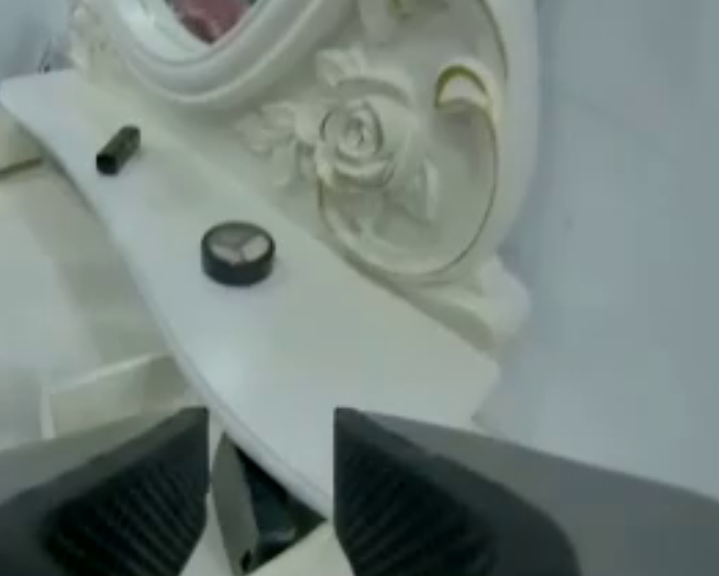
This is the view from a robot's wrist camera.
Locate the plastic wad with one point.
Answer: Not in the image.
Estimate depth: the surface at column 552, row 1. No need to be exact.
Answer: About 7 inches.
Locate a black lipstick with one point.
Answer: column 111, row 147
